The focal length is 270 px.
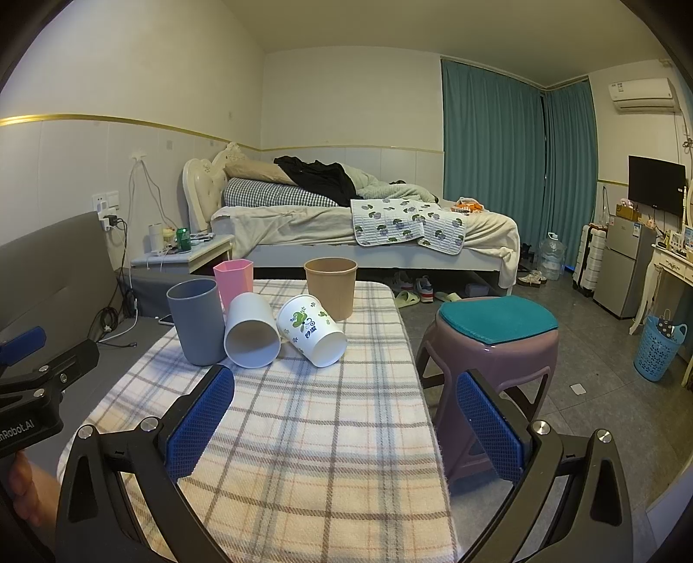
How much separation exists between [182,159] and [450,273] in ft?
6.652

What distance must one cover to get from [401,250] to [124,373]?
4.606ft

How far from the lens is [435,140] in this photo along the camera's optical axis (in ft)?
8.392

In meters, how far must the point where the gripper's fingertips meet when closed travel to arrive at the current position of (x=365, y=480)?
0.127

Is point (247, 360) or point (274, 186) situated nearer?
point (247, 360)

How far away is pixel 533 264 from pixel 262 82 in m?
3.737

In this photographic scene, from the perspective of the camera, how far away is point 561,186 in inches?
92.31

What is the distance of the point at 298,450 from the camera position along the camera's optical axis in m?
0.205

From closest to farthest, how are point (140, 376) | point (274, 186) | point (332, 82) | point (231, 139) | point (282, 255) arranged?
point (140, 376), point (282, 255), point (274, 186), point (231, 139), point (332, 82)

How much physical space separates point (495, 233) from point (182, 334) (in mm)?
1630

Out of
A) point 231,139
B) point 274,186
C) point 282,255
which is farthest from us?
point 231,139

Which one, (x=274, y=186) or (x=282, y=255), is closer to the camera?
(x=282, y=255)

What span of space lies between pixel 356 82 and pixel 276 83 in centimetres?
91.1

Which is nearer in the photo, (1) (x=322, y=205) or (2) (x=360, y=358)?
(2) (x=360, y=358)

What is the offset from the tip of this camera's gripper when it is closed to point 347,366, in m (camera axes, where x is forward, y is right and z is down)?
(0.196, 0.000, 0.058)

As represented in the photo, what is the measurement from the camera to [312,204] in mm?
1548

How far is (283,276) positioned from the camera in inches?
64.81

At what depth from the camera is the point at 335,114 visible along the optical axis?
2472 millimetres

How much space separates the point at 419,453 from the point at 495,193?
3.371 m

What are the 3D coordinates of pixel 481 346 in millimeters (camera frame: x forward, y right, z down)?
(441, 249, 102)

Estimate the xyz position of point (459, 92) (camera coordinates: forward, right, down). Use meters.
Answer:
(2.301, 1.342, -2.355)

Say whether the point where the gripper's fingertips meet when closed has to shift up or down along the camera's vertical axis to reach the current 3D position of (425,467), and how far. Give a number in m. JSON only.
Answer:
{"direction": "down", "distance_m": 0.114}

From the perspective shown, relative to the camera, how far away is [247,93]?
6.594 feet

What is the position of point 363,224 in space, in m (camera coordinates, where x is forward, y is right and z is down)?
(1.442, 0.094, -0.365)

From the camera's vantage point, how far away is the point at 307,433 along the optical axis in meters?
0.224

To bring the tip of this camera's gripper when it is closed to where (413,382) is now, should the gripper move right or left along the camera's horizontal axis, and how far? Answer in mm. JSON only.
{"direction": "right", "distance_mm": 77}

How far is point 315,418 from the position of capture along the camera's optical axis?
9.62 inches
